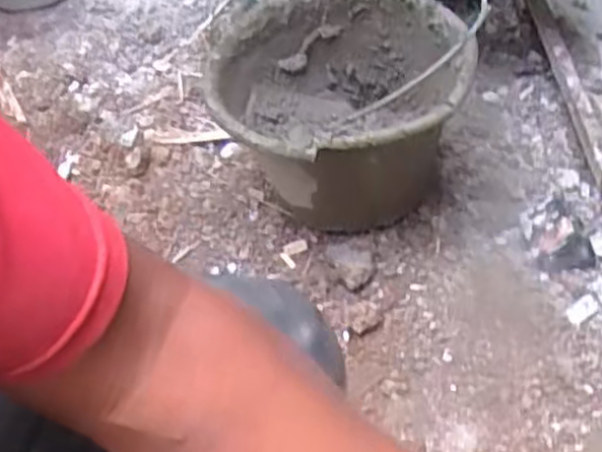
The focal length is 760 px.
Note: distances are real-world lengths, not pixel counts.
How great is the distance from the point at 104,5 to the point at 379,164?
68.3cm

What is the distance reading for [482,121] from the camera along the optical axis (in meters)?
1.07

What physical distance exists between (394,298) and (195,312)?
545mm

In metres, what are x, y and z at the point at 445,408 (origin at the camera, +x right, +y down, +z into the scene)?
(0.154, 0.194, 0.806)

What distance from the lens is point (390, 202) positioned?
0.91 metres

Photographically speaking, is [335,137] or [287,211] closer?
[335,137]

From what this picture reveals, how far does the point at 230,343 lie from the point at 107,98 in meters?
0.88

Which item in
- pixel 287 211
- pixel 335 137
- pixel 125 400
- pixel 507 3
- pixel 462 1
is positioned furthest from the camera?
pixel 507 3

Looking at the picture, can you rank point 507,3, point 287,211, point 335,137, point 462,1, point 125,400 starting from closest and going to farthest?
1. point 125,400
2. point 335,137
3. point 462,1
4. point 287,211
5. point 507,3

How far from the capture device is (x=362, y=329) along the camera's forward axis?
867 mm

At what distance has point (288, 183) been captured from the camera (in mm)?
901

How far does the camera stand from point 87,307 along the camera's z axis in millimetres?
329

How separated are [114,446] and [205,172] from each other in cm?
70.1

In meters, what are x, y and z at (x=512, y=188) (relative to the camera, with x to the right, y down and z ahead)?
(0.285, -0.050, 1.003)

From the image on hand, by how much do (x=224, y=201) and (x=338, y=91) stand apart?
21.7 cm

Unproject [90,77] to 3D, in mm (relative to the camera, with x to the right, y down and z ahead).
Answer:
(-323, -230, 1196)

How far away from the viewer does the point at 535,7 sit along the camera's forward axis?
114.6 cm

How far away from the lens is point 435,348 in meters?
0.85

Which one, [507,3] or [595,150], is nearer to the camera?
[595,150]

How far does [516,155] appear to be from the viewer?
1037 millimetres

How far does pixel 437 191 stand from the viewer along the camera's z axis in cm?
99.7

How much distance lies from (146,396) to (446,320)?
1.827ft

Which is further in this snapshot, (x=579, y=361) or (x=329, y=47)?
(x=329, y=47)
